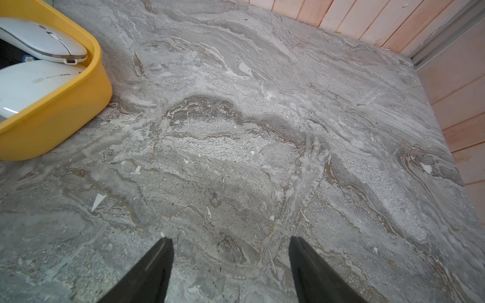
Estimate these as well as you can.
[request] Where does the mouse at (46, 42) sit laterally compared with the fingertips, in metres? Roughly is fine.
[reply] 0.21 metres left
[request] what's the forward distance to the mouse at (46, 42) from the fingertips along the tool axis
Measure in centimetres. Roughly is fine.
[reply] approximately 15 centimetres
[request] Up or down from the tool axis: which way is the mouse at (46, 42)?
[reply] up
